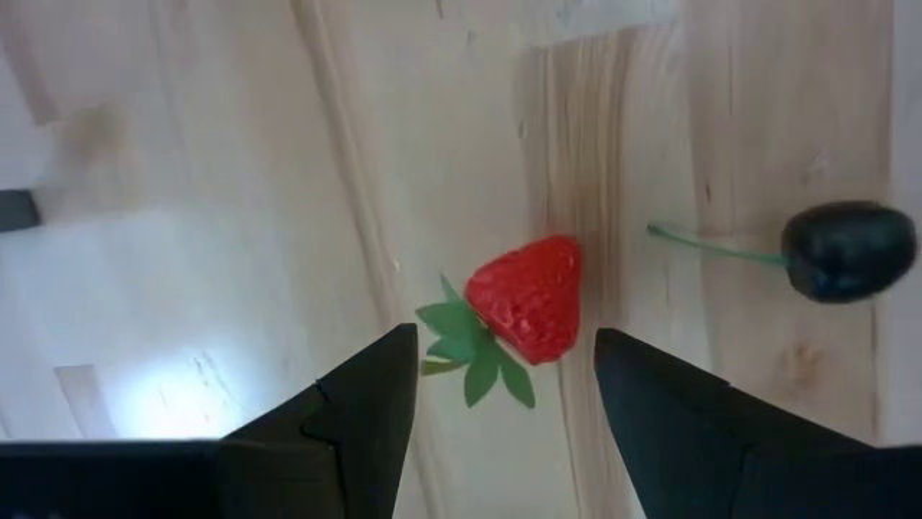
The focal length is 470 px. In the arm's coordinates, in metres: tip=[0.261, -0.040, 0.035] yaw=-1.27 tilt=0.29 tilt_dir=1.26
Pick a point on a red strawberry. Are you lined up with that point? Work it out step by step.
Red strawberry: pixel (526, 294)
Spot straight below the gripper: (512, 335)
Gap right in the image ≈ 0.003 m
Gap up in the image ≈ 0.011 m
Image right, in the arm's axes = (cos(yaw), sin(yaw)) = (cos(-1.27), sin(-1.27)) = (0.296, -0.955)
Image up, in the arm's axes = (-sin(yaw), cos(yaw)) = (0.955, 0.296)
Move = gap right × image right + gap up × image up = 0.003 × (0.296, -0.955) + 0.011 × (0.955, 0.296) = (0.011, 0.000) m
New position = tip + move = (0.261, -0.040) + (0.011, 0.000) = (0.272, -0.040) m
Length of the move = √(0.011² + 0.000²) = 0.011 m
Lined up (within 0.02 m)? 0.011 < 0.02, so yes
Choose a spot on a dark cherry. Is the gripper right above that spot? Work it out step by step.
Dark cherry: pixel (846, 248)
Spot straight below the gripper: (512, 335)
Gap right in the image ≈ 0.072 m
Gap up in the image ≈ 0.024 m
Image right, in the arm's axes = (cos(yaw), sin(yaw)) = (cos(-1.27), sin(-1.27)) = (0.296, -0.955)
Image up, in the arm's axes = (-sin(yaw), cos(yaw)) = (0.955, 0.296)
Move = gap right × image right + gap up × image up = 0.072 × (0.296, -0.955) + 0.024 × (0.955, 0.296) = (0.044, -0.062) m
New position = tip + move = (0.261, -0.040) + (0.044, -0.062) = (0.305, -0.102) m
Length of the move = √(0.044² + (-0.062)²) = 0.076 m
Lined up (within 0.02 m)? 0.076 ≥ 0.02, so no
